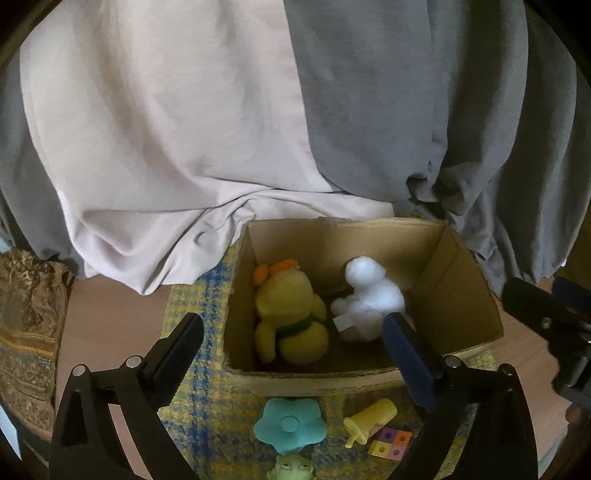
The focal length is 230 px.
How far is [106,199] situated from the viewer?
0.662 ft

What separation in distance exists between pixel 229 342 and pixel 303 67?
32.6 centimetres

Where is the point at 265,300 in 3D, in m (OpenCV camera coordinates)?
(-0.029, 0.051, 0.228)

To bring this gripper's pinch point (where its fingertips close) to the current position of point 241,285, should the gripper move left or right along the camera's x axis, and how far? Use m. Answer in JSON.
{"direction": "left", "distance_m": 0.045}

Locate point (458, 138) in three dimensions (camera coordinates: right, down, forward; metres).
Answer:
(0.264, -0.180, 0.263)

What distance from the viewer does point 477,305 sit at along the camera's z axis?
0.165 meters

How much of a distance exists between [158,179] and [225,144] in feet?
0.331

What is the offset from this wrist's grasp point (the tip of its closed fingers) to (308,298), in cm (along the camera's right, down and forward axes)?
(1.5, 1.8, 11.3)

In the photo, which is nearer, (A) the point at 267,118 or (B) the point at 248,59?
(B) the point at 248,59

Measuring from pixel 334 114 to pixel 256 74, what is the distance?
0.393 feet

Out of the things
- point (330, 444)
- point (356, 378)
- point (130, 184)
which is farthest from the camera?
point (130, 184)

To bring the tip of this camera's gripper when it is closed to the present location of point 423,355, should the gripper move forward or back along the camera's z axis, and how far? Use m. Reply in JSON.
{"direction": "back", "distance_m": 0.060}

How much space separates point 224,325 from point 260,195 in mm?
275

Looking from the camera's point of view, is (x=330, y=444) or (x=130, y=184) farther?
(x=130, y=184)

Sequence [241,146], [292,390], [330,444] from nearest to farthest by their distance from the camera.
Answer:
[292,390]
[330,444]
[241,146]

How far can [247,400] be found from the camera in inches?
9.10

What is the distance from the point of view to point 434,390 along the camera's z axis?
5.5cm

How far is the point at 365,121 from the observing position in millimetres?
257

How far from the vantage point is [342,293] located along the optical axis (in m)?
0.291

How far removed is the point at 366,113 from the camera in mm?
245

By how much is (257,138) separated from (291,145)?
0.076 meters

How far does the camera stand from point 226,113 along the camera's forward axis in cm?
23.3

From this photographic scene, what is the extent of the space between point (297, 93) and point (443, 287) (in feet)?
1.068

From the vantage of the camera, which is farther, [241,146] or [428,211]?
[428,211]

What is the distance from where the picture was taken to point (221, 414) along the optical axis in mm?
217

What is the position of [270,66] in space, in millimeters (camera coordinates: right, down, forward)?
(-33, -249, 235)

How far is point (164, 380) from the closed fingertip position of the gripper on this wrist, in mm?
83
